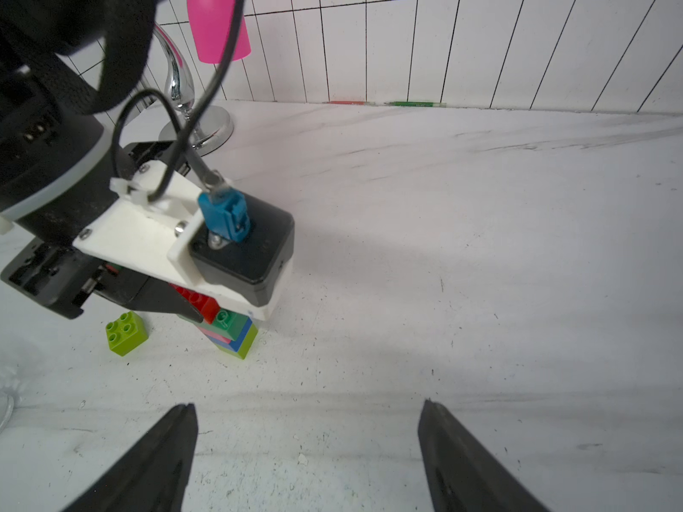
<question>sideways move needed to align with the small lime brick @ column 125, row 329 (millimeters)?</question>
<answer>197 mm left</answer>
<question>how far forward along the gripper's axis is the small lime brick @ column 125, row 329 relative to the finger tips
Report lengths in millimeters.</question>
<answer>179 mm</answer>
